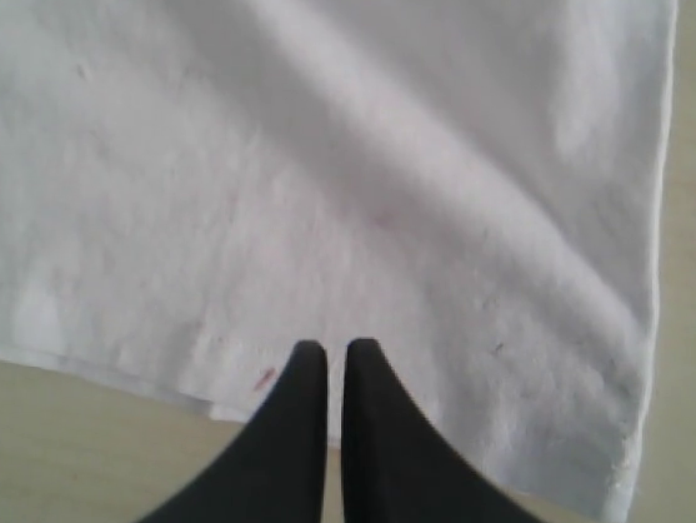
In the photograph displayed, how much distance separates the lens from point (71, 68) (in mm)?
204

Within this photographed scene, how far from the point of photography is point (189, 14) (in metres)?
0.193

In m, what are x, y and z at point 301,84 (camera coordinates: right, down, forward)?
(-0.014, -0.055, 0.187)

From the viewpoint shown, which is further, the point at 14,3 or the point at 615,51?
the point at 14,3

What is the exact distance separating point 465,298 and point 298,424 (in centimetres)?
10.5

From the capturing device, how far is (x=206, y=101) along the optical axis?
195mm

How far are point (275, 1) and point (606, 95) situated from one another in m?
0.101

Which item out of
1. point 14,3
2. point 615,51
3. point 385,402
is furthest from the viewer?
point 14,3

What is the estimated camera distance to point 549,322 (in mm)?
178

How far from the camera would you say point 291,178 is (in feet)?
0.626

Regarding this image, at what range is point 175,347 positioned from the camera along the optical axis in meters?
0.205

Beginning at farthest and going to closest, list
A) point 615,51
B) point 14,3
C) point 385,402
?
point 14,3, point 615,51, point 385,402

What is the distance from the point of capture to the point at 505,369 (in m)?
0.182

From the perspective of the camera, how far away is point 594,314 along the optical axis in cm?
17.4

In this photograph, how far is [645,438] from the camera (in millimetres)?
175

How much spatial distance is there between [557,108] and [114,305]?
15.4 cm

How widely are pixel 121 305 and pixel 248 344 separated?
4.6cm

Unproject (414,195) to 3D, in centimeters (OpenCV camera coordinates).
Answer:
(2.0, -2.0, 18.3)

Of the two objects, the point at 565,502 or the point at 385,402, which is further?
the point at 565,502

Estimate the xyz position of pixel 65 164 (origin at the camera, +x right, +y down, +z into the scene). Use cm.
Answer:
(-9.6, -3.3, 20.8)

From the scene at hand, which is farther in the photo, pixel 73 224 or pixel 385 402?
pixel 73 224

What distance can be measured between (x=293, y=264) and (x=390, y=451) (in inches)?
4.62
